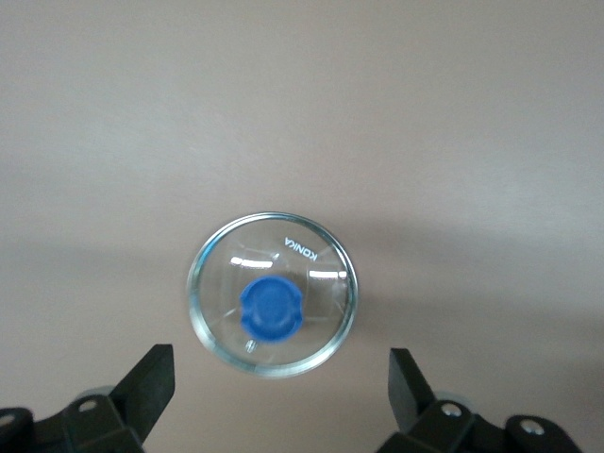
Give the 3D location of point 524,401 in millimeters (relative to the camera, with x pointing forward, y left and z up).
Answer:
(403, -244, -190)

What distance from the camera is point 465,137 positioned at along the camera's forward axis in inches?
14.64

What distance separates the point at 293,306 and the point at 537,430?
0.24 m

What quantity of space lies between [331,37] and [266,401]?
381 millimetres

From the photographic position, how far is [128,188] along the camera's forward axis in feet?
1.19

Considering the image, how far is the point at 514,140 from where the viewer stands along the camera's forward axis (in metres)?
0.37

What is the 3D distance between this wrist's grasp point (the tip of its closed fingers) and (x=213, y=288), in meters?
0.23

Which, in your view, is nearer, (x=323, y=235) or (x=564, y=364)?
(x=323, y=235)

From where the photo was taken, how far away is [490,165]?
37.6cm

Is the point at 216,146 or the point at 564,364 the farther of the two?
the point at 564,364

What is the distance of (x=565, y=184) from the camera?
38.0 cm

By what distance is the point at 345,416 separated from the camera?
1.299ft

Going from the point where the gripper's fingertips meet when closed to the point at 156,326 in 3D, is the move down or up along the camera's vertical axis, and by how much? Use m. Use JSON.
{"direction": "down", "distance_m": 0.037}

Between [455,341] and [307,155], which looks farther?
[455,341]

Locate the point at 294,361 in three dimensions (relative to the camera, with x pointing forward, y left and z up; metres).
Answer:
(0.387, 0.011, -0.139)

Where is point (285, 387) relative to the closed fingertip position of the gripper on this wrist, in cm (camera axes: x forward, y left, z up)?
(22.6, 1.1, -10.6)

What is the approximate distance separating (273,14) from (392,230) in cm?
24.4

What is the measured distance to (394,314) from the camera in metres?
0.39

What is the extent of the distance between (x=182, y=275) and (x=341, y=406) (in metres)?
0.22

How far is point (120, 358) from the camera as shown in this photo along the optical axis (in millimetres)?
380

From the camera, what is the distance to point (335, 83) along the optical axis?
0.36 meters

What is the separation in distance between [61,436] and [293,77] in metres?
0.34

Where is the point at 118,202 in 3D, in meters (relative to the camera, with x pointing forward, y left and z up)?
(0.364, 0.186, 0.028)

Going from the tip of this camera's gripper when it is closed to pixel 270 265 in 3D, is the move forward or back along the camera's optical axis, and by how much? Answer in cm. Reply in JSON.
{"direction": "forward", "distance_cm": 21.2}

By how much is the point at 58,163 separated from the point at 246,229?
196 mm
